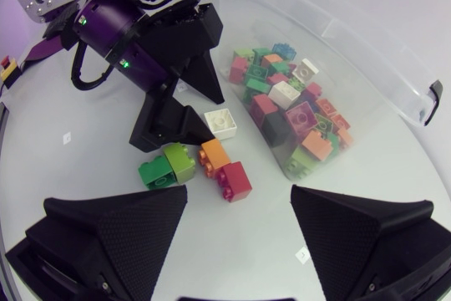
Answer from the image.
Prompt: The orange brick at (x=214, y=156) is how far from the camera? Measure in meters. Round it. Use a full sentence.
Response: From where the picture was taken, the orange brick at (x=214, y=156) is about 0.19 meters away.

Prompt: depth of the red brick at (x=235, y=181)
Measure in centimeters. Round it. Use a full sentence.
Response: The distance between the lens and the red brick at (x=235, y=181) is 18 centimeters.

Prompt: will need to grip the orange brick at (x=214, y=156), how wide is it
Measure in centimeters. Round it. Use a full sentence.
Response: The width of the orange brick at (x=214, y=156) is 3 centimeters.

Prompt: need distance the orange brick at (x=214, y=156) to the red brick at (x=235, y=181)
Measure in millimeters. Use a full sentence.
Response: The orange brick at (x=214, y=156) and the red brick at (x=235, y=181) sit about 33 millimeters from each other.

